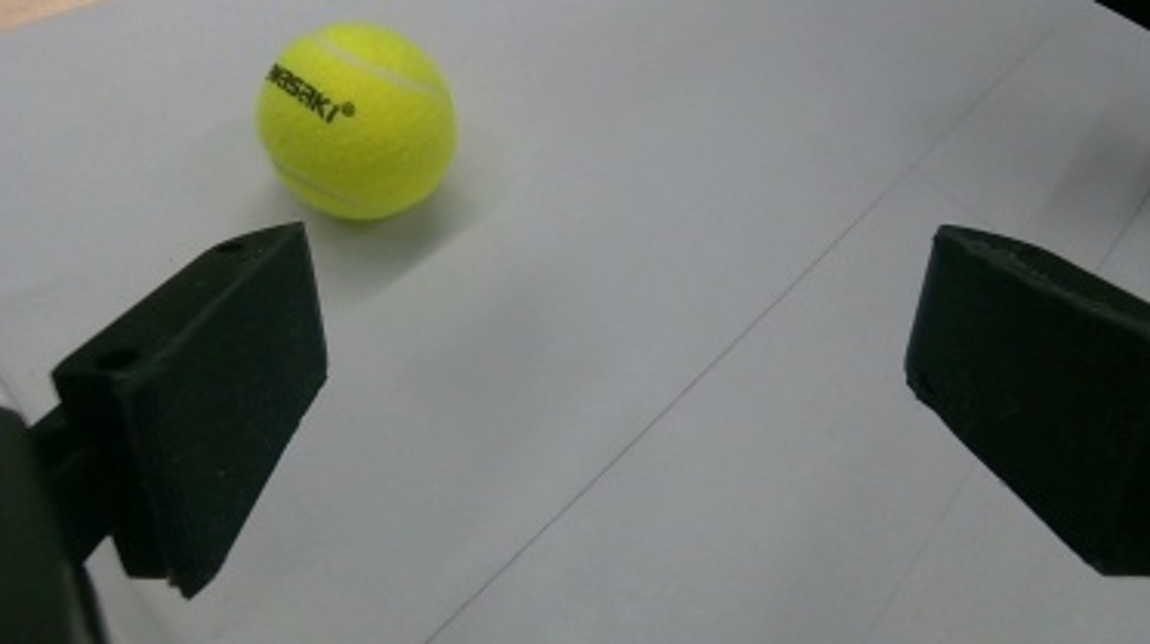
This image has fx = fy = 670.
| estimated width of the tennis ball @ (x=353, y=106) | 62 mm |
